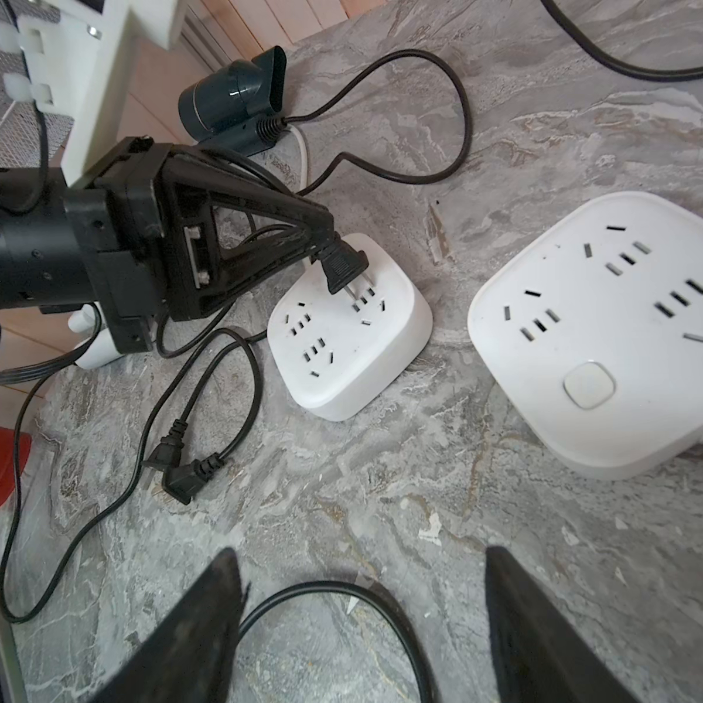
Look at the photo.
How much further along its pointing direction must the tool tip go to reach the level of the black plug @ [342, 268]? A rough figure will do.
The black plug @ [342, 268]: 16 cm.
Is the black plug @ [342, 268] located on the left relative to the gripper in this image? Reply YES or NO.
YES
Which way, up or down in its own camera frame, should the end effector shift to point directly at the black plug @ [342, 268]?
Move the hand up.
